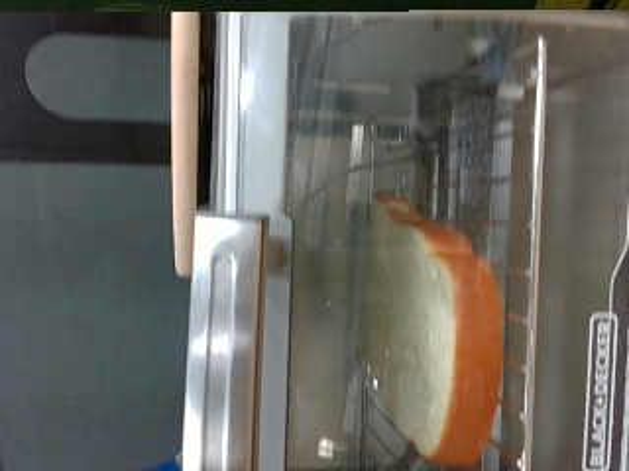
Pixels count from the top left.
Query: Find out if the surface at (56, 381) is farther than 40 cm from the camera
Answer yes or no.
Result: Yes
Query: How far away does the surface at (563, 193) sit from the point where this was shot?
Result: Roughly 22.9 cm from the viewpoint.
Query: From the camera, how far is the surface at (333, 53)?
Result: The surface at (333, 53) sits about 22.3 cm away.
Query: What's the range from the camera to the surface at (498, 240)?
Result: Around 23.6 cm.
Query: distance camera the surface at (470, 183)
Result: 24.0 cm, roughly.
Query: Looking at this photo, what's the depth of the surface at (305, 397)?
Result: Somewhere near 24.0 cm.
